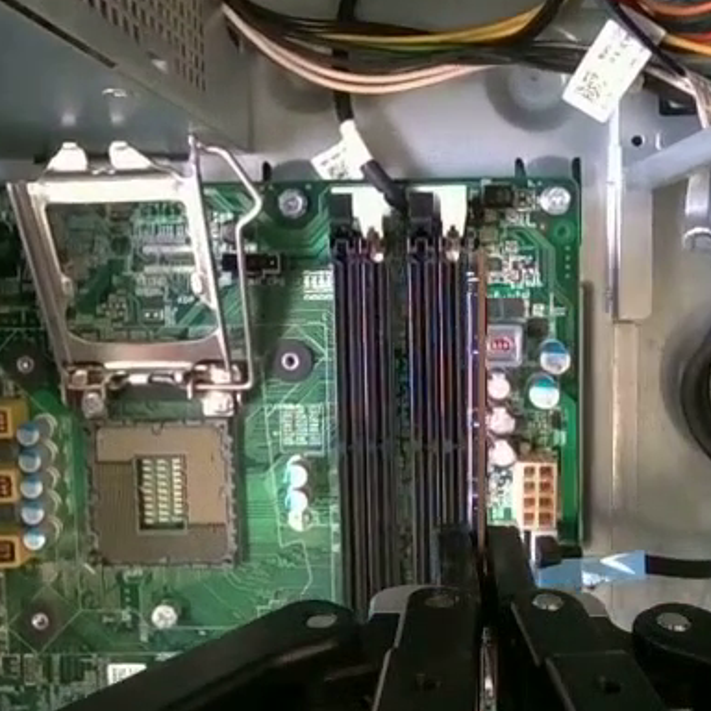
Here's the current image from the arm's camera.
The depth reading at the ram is 19.5 cm.
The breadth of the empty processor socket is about 4.0 cm.
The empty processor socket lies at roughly 20.5 cm from the camera.
